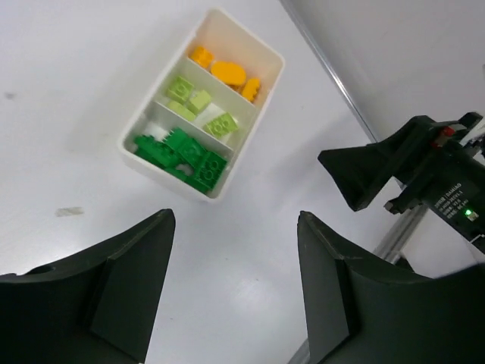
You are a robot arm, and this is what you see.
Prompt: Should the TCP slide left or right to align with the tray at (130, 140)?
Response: left

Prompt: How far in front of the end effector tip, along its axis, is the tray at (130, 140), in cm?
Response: 19.7

